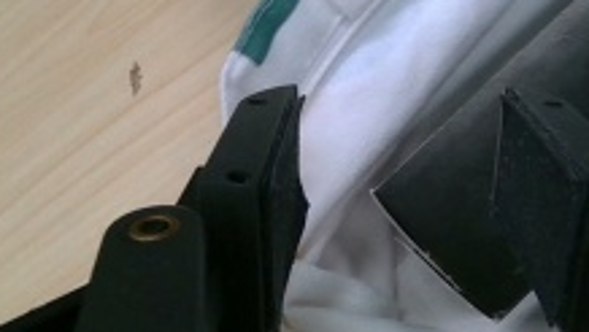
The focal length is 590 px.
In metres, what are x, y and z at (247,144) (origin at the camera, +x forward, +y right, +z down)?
(0.091, -0.007, -0.003)

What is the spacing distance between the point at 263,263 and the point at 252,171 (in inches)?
0.52

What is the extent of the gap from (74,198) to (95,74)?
0.06 m

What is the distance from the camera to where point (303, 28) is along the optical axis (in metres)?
0.17

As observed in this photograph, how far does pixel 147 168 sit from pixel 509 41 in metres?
0.16

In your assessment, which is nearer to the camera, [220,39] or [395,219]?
[395,219]

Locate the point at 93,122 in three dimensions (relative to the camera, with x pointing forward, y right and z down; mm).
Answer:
(279, -91, -20)

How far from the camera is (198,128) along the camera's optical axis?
25.9 centimetres

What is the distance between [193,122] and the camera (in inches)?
10.28

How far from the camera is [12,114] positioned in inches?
11.66

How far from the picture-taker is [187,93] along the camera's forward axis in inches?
10.45

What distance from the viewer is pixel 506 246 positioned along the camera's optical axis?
15.0 cm

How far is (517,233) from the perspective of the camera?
3.91 inches

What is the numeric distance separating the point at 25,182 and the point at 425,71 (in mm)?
195

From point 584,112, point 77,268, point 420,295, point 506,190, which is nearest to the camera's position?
point 506,190

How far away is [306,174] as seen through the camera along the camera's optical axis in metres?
0.18

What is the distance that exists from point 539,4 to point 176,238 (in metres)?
0.19

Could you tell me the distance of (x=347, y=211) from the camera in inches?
7.61

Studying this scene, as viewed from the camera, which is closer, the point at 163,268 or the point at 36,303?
the point at 163,268

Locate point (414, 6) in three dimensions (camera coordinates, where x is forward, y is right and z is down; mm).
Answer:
(184, 39, -52)

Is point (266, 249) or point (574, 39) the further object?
point (574, 39)

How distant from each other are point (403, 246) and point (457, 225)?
5.8 centimetres

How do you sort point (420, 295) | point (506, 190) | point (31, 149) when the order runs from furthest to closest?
point (31, 149) > point (420, 295) > point (506, 190)
